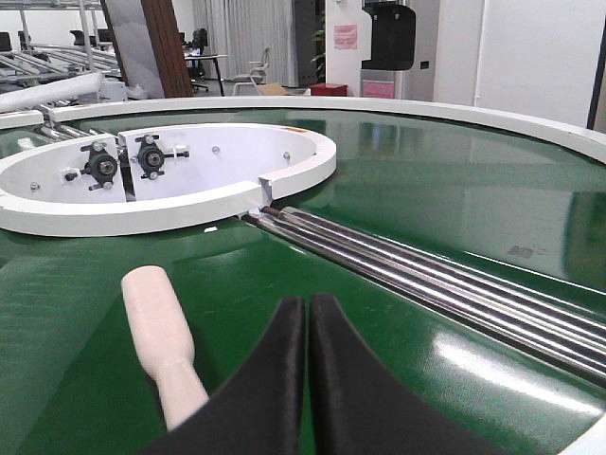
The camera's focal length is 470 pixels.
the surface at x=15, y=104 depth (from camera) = 166.0 cm
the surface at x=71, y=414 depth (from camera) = 33.3 cm
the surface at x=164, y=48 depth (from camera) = 190.7 cm
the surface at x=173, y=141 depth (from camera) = 111.7 cm
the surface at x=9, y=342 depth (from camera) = 41.3 cm
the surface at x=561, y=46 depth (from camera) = 286.9 cm
